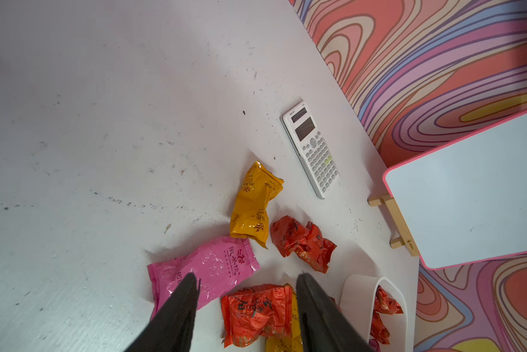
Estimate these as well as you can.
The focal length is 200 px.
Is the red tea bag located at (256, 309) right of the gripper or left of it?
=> With the gripper as reference, the red tea bag located at (256, 309) sits to the right.
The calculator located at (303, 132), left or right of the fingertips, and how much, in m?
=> The sideways correction needed to align the end effector with the calculator located at (303, 132) is 0.107m to the right.
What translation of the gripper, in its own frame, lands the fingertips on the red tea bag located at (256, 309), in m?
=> The TCP reaches the red tea bag located at (256, 309) after a tool-frame translation of 0.012m to the right, 0.160m down and 0.082m forward.
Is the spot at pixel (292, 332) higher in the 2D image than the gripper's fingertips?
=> No.
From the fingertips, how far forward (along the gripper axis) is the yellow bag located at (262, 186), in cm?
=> The approach-axis offset between the TCP and the yellow bag located at (262, 186) is 16.3cm.
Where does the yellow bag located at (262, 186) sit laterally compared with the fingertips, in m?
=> The arm's lateral step to align the jaws with the yellow bag located at (262, 186) is 0.021m to the right.
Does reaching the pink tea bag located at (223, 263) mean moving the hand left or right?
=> In the photo, the pink tea bag located at (223, 263) is found to the left of the gripper.
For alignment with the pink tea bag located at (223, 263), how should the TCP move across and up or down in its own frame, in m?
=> To center the pink tea bag located at (223, 263) on the tool axis, the gripper moves 0.027m to the left and 0.101m down.
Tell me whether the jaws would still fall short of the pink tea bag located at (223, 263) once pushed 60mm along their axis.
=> yes
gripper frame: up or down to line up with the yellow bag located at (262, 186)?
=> To aim directly at the yellow bag located at (262, 186), the end effector must shift, in its own frame, down.
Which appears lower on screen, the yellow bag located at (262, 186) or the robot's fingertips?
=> In the image, the robot's fingertips appear lower than the yellow bag located at (262, 186).
